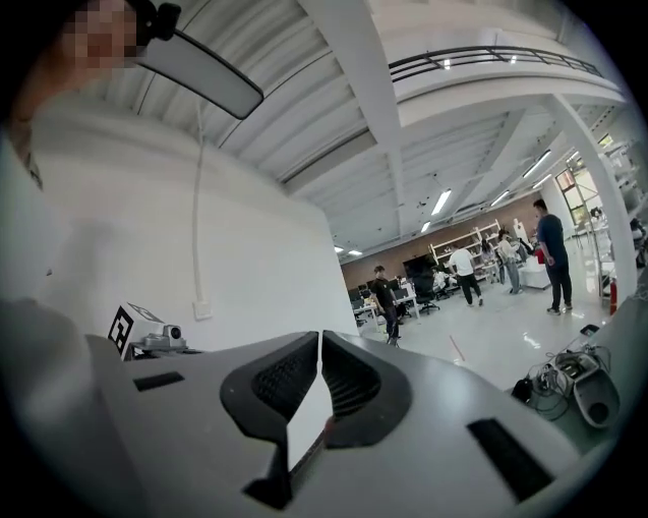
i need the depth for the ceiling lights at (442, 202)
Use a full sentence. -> Measured from the camera, the ceiling lights at (442, 202) are 2.45 m away.
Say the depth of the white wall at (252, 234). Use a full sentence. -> The image puts the white wall at (252, 234) at a depth of 1.11 m.
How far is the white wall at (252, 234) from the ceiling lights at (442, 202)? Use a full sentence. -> The distance from the white wall at (252, 234) to the ceiling lights at (442, 202) is 3.28 m.
